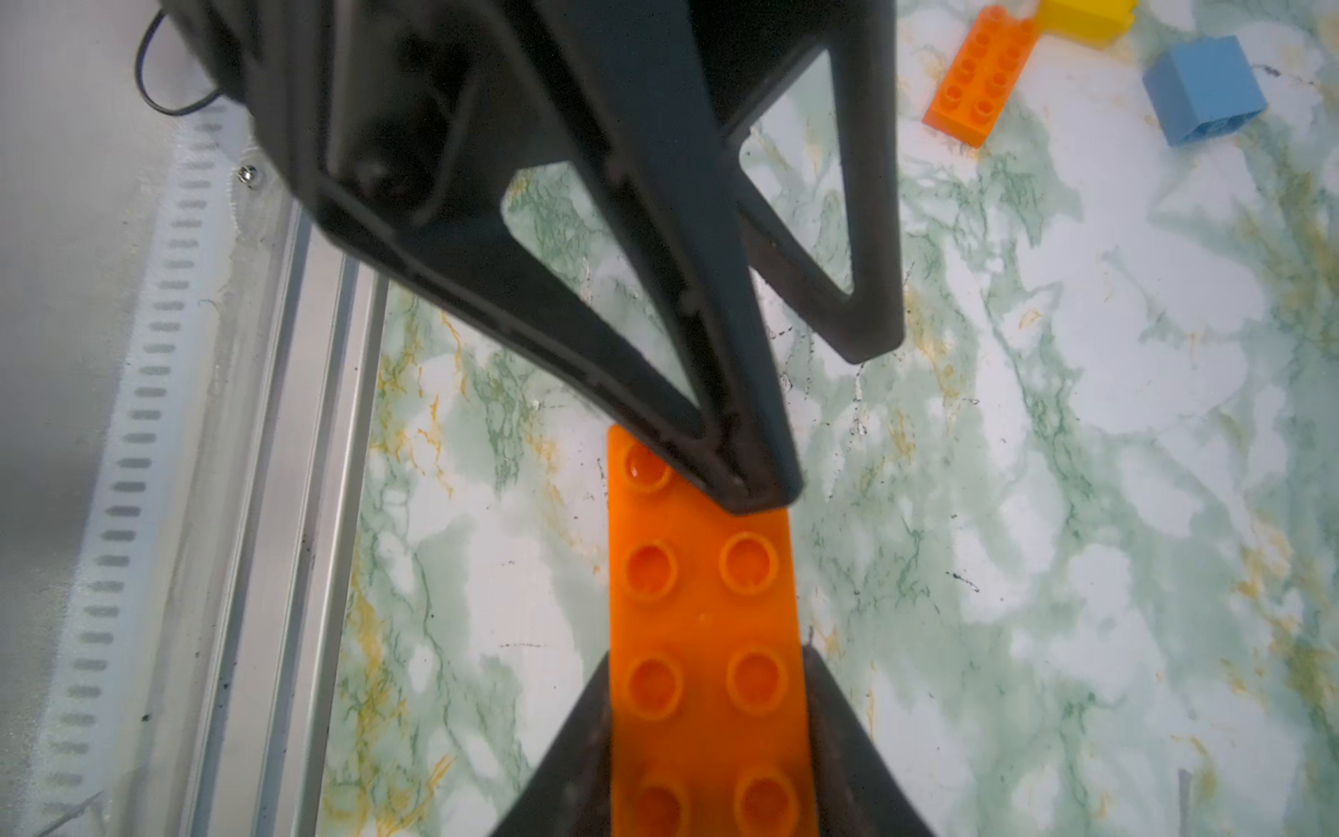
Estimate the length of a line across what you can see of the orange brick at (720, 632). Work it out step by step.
Actual span ≈ 3.0 cm
Edge pixels: (610, 634), (799, 631)
Span in pixels = √((799 − 610)² + (634 − 631)²) = 189 px
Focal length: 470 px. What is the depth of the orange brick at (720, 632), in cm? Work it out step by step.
Distance = focal length × actual span / span in pixels = 470 × 3.0 / 189 = 7.5 cm
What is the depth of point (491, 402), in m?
0.225
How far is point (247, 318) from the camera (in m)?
0.236
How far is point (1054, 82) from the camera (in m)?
0.240
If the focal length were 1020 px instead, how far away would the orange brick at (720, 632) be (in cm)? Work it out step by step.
Distance = focal length × actual span / span in pixels = 1020 × 3.0 / 189 = 16.2 cm
